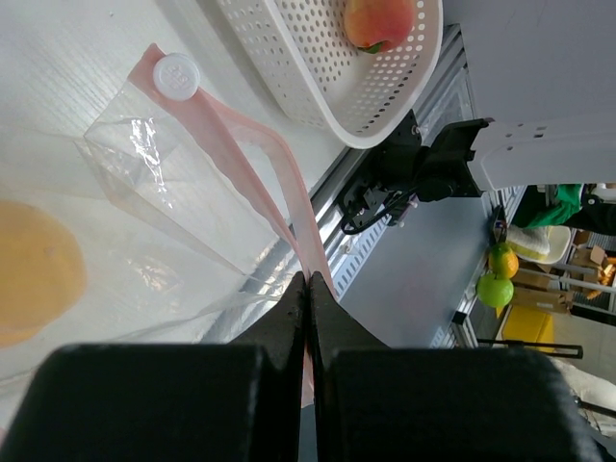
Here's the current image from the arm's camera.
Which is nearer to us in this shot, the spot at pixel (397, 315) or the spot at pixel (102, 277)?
spot at pixel (102, 277)
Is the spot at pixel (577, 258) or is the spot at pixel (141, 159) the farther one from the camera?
spot at pixel (577, 258)
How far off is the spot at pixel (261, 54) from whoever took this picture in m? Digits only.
0.327
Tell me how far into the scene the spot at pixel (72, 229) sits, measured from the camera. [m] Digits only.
0.265
